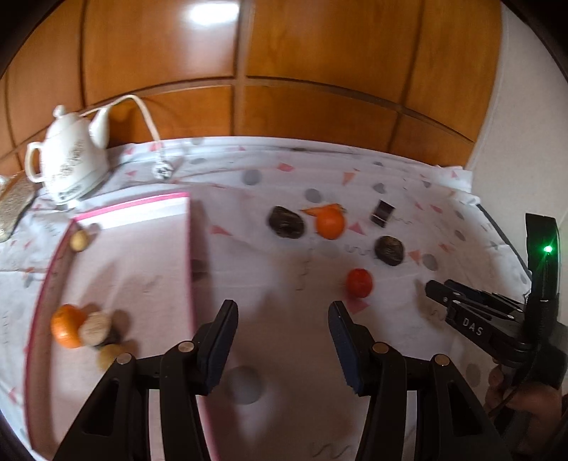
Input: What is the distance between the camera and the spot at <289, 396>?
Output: 13.4 centimetres.
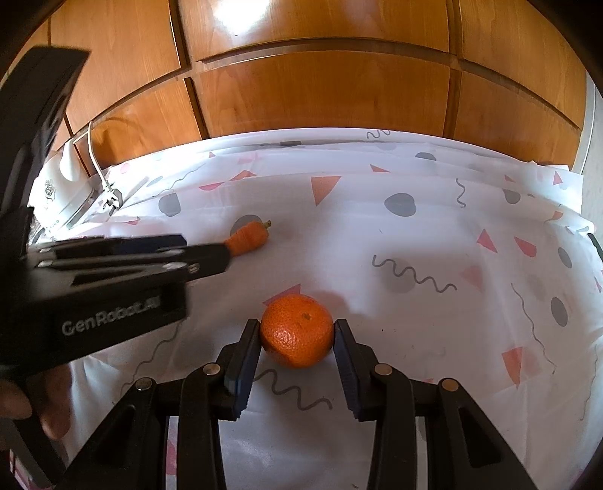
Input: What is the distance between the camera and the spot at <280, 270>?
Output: 16.7 centimetres.
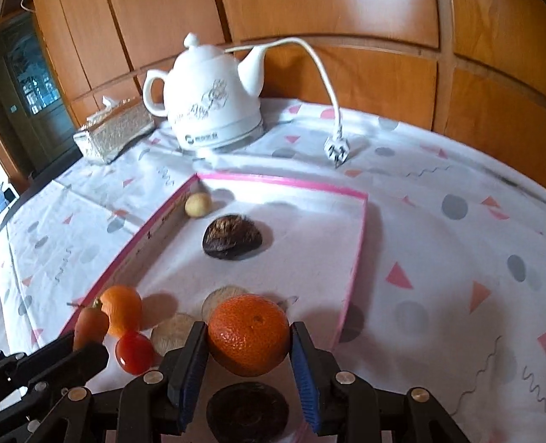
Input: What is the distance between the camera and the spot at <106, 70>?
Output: 64.3 centimetres.
